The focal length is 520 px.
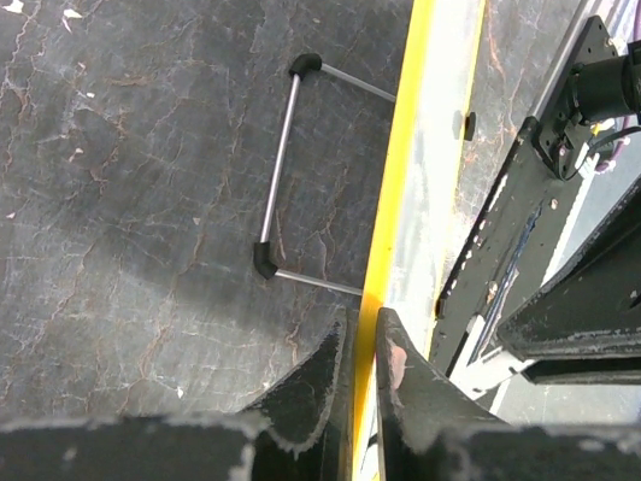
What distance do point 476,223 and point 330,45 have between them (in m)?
0.209

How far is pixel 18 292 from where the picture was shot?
0.282m

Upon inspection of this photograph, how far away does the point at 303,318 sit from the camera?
0.374 metres

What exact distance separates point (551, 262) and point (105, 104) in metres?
0.446

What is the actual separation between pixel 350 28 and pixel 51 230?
0.248 m

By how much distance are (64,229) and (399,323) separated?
8.99 inches

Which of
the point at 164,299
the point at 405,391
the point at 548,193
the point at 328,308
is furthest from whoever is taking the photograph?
the point at 548,193

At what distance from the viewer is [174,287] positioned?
0.324 metres

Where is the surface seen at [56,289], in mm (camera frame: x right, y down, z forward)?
(-140, 27, 291)

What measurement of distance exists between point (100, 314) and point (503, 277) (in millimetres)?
358

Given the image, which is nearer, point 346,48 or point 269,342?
point 269,342

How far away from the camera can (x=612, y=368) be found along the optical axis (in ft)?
0.472

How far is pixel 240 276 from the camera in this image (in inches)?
13.68

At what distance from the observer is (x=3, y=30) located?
0.911 ft

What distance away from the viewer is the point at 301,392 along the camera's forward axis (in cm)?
8.7

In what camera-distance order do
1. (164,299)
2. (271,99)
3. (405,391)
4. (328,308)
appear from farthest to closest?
(328,308)
(271,99)
(164,299)
(405,391)

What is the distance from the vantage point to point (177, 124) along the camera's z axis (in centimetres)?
32.5

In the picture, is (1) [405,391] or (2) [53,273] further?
(2) [53,273]

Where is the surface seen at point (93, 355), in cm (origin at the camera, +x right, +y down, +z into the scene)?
(-12.5, 6.4, 30.0)

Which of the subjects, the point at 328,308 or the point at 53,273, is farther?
the point at 328,308

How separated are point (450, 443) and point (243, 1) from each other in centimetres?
36.2

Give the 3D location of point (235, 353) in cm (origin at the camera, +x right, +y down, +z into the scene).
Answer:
(-5.5, 7.4, 34.6)

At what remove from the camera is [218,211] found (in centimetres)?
33.9
